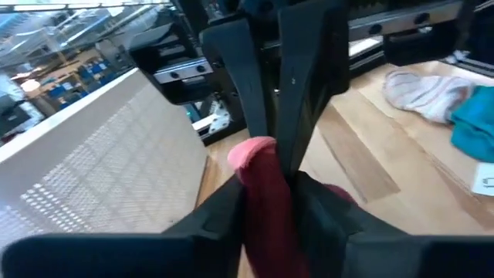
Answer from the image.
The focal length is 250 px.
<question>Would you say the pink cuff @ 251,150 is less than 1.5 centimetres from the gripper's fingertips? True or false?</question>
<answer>false</answer>
